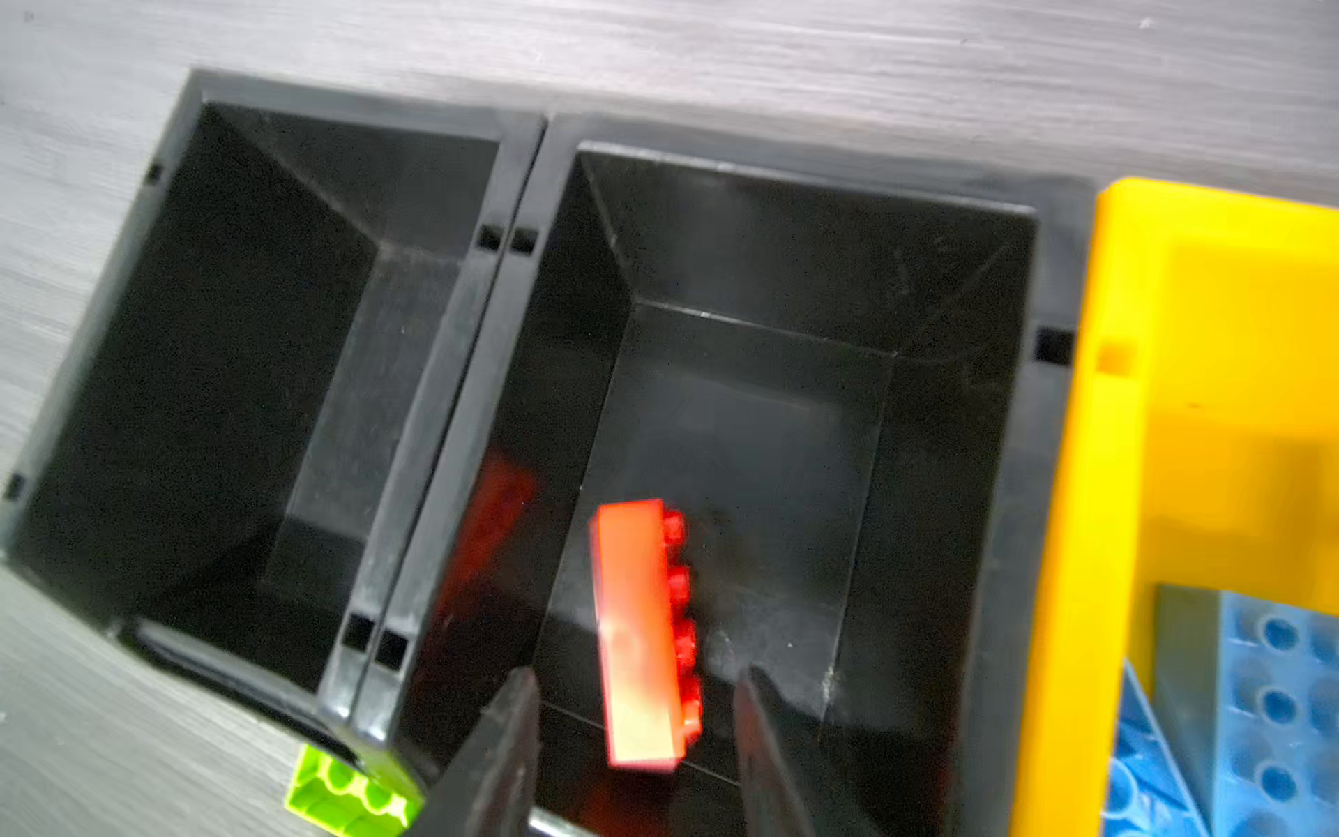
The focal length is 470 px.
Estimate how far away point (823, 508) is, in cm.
15.8
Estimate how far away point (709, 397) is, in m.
0.172
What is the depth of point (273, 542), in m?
0.191
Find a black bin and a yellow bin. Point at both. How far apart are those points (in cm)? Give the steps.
Black bin: at (778, 333), depth: about 17.2 cm
Yellow bin: at (1197, 480), depth: about 14.2 cm
Difference in the image plane: about 12.8 cm
Depth difference = 17.2 - 14.2 = 3.0 cm
Distance = sqrt(difference in the image plane^2 + depth difference^2) = sqrt(12.8^2 + 3.0^2) = 13.1 cm
